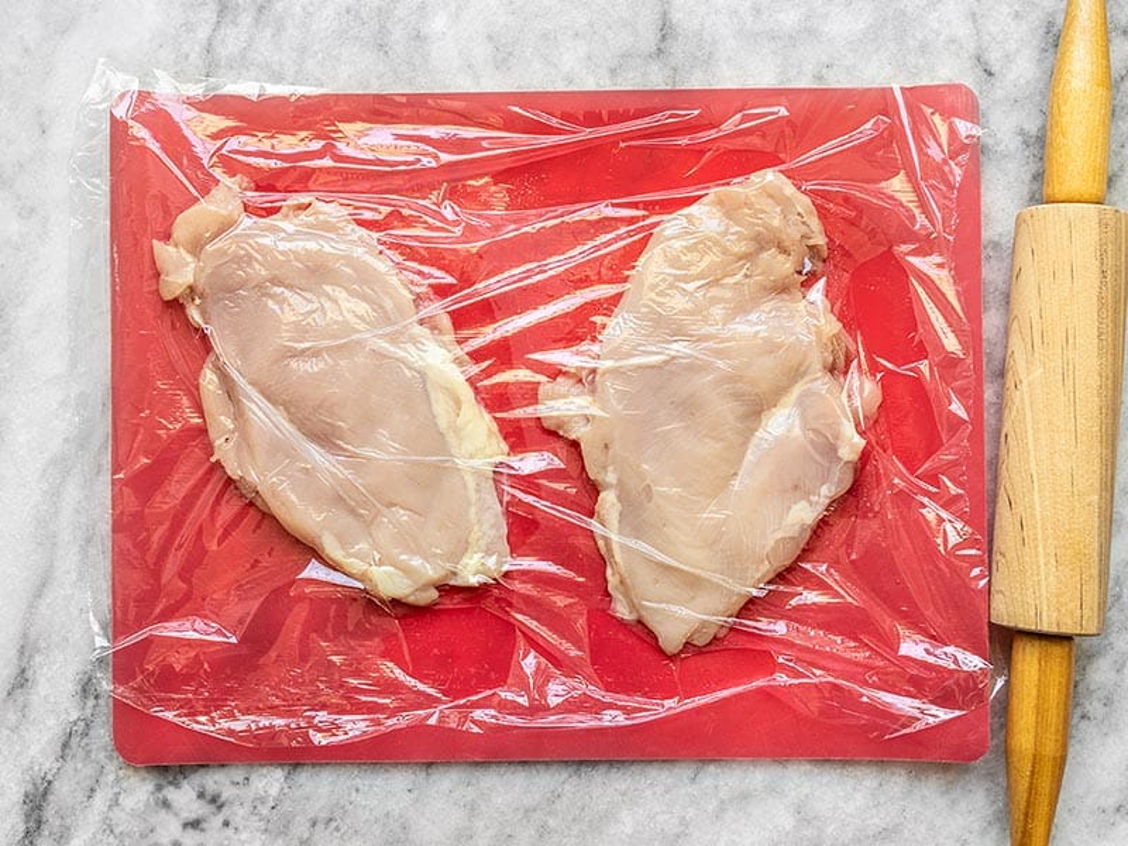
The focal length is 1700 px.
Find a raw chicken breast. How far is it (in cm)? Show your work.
Pixel: (711, 409)
Edge pixels: (669, 650), (757, 176)
Apparent size = √((757 − 669)² + (650 − 176)²) = 482 px
Real size ≈ 20.0 cm
Depth = focal length × real size ÷ apparent size = 1700 × 20.0 ÷ 482 = 70.5 cm
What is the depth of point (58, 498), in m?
0.740
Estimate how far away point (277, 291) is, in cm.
71.4
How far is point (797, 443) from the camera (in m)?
0.704
